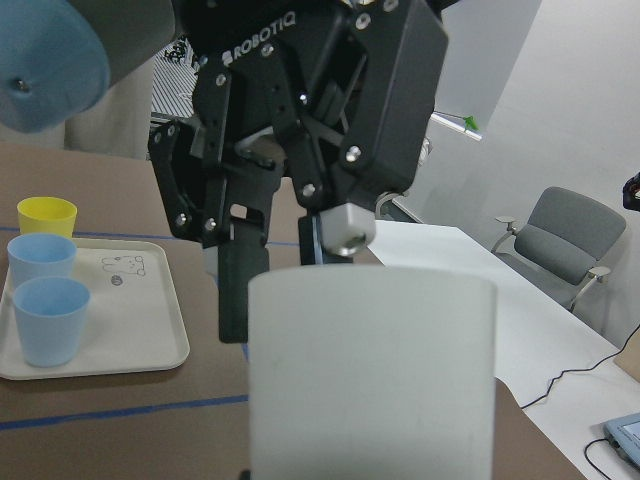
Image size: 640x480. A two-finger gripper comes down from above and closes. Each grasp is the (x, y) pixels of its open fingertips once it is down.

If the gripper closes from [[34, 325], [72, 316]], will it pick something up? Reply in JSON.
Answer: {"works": false, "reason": "too_narrow"}

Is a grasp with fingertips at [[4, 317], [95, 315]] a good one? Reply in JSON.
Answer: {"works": true}

